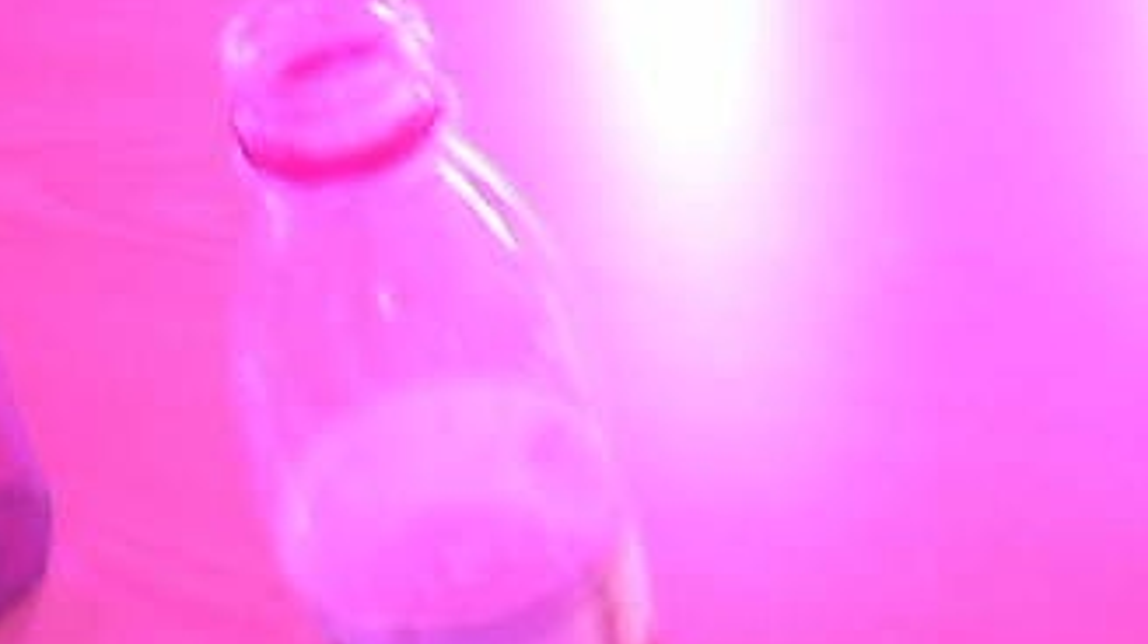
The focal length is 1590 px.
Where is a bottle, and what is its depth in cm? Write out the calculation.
Pixel: (435, 474)
Endpoints: (276, 540), (604, 441)
Apparent size = √((604 − 276)² + (540 − 441)²) = 343 px
True size ≈ 5.8 cm
Distance from the camera = focal length × true size ÷ apparent size = 1590 × 5.8 ÷ 343 = 26.9 cm
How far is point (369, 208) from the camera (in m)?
0.231
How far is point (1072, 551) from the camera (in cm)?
41.1
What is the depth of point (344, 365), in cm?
24.5
